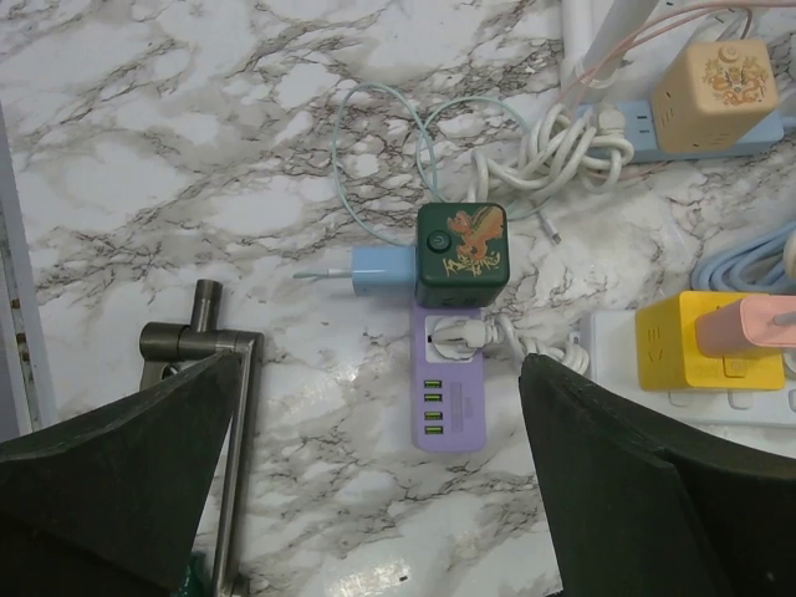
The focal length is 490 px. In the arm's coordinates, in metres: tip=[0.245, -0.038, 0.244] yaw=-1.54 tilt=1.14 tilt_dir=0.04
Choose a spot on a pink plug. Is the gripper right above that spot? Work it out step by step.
Pink plug: pixel (761, 320)
Where the gripper would land: (398, 407)
Gap right in the image ≈ 0.190 m
Gap up in the image ≈ 0.035 m
Image right, in the arm's axes = (cos(yaw), sin(yaw)) = (cos(-1.54), sin(-1.54)) = (0.031, -1.000)
Image up, in the arm's axes = (-sin(yaw), cos(yaw)) = (1.000, 0.031)
Move = gap right × image right + gap up × image up = 0.190 × (0.031, -1.000) + 0.035 × (1.000, 0.031) = (0.041, -0.189) m
Goal = tip + move = (0.245, -0.038) + (0.041, -0.189) = (0.286, -0.227) m
Length of the move = √(0.041² + (-0.189)²) = 0.193 m
Lined up (within 0.02 m)? 0.193 ≥ 0.02, so no
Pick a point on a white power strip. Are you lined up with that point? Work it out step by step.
White power strip: pixel (606, 330)
Where the gripper would land: (398, 407)
Gap right in the image ≈ 0.151 m
Gap up in the image ≈ 0.051 m
Image right, in the arm's axes = (cos(yaw), sin(yaw)) = (cos(-1.54), sin(-1.54)) = (0.031, -1.000)
Image up, in the arm's axes = (-sin(yaw), cos(yaw)) = (1.000, 0.031)
Move = gap right × image right + gap up × image up = 0.151 × (0.031, -1.000) + 0.051 × (1.000, 0.031) = (0.056, -0.149) m
Goal = tip + move = (0.245, -0.038) + (0.056, -0.149) = (0.301, -0.187) m
Length of the move = √(0.056² + (-0.149)²) = 0.159 m
Lined up (within 0.02 m)? 0.159 ≥ 0.02, so no
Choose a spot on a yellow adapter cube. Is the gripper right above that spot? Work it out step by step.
Yellow adapter cube: pixel (673, 366)
Where the gripper would land: (398, 407)
Gap right in the image ≈ 0.172 m
Gap up in the image ≈ 0.019 m
Image right, in the arm's axes = (cos(yaw), sin(yaw)) = (cos(-1.54), sin(-1.54)) = (0.031, -1.000)
Image up, in the arm's axes = (-sin(yaw), cos(yaw)) = (1.000, 0.031)
Move = gap right × image right + gap up × image up = 0.172 × (0.031, -1.000) + 0.019 × (1.000, 0.031) = (0.024, -0.171) m
Goal = tip + move = (0.245, -0.038) + (0.024, -0.171) = (0.269, -0.209) m
Length of the move = √(0.024² + (-0.171)²) = 0.173 m
Lined up (within 0.02 m)? 0.173 ≥ 0.02, so no
